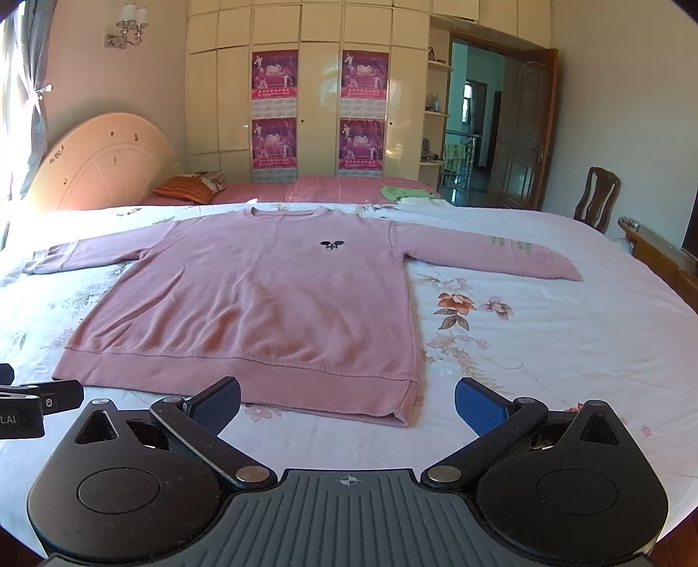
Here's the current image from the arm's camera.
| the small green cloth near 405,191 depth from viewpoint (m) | 1.83 |
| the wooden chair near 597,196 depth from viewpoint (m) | 1.90 |
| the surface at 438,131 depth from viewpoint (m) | 2.74 |
